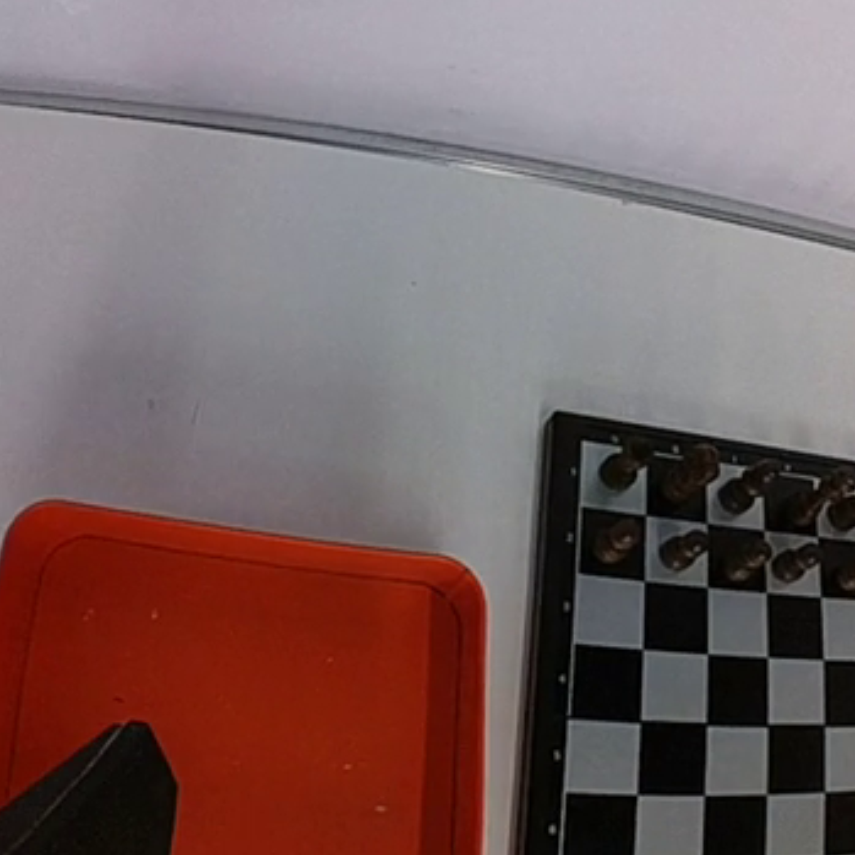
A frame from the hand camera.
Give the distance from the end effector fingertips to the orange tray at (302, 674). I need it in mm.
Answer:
The fingertips are 257mm from the orange tray.
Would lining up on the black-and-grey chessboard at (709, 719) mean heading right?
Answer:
yes
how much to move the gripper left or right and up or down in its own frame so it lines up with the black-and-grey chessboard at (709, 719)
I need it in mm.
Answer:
It's 83mm to the right and 203mm down.
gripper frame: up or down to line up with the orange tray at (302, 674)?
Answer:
It's down.
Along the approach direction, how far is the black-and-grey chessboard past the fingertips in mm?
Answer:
178mm along the approach axis.
